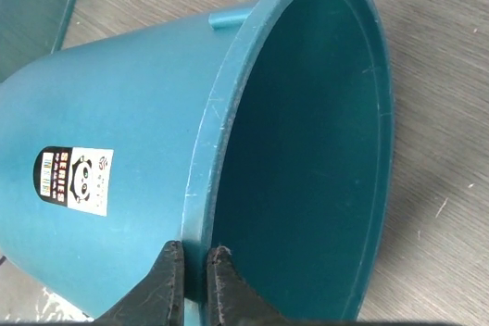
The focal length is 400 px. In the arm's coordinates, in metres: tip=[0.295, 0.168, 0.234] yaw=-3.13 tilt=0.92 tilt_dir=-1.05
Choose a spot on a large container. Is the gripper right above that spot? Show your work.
Large container: pixel (194, 131)
Spot straight below the gripper: (327, 209)
Error right in the image ≈ -0.002 m
Error up in the image ≈ 0.045 m
Image right, in the arm's axes = (cos(yaw), sin(yaw)) = (cos(-3.13), sin(-3.13)) = (-1.000, -0.012)
Image up, in the arm's axes = (-sin(yaw), cos(yaw)) = (0.012, -1.000)
Move = error right × image right + error up × image up = -0.002 × (-1.000, -0.012) + 0.045 × (0.012, -1.000) = (0.003, -0.045) m
New position = tip + move = (0.295, 0.168) + (0.003, -0.045) = (0.298, 0.123) m
Length of the move = √(0.003² + (-0.045)²) = 0.045 m
Lined up (within 0.02 m)? 0.045 ≥ 0.02, so no
